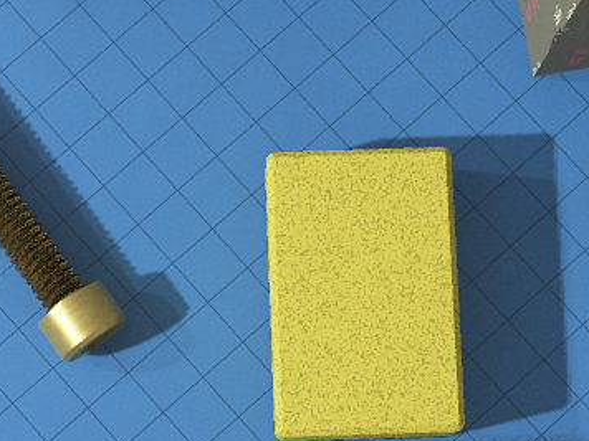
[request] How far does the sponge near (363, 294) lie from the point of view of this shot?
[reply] 24.6 inches
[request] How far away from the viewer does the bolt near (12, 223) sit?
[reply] 25.2 inches
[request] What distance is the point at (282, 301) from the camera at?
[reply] 24.6 inches
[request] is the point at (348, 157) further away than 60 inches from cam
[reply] no
